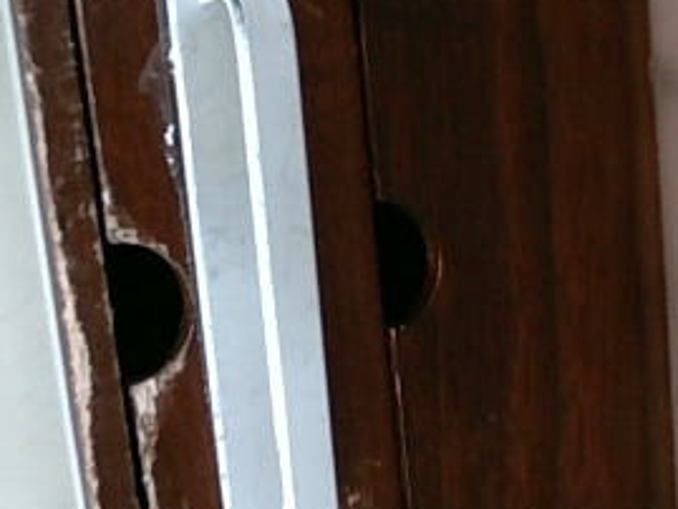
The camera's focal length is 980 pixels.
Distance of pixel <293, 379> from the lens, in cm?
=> 28.0 centimeters
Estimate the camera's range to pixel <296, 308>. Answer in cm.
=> 27.7 centimeters
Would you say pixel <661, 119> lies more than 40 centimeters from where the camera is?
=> no
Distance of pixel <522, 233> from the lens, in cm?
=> 32.9 centimeters
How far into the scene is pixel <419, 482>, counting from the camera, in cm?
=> 32.2 centimeters
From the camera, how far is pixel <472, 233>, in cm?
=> 32.0 centimeters
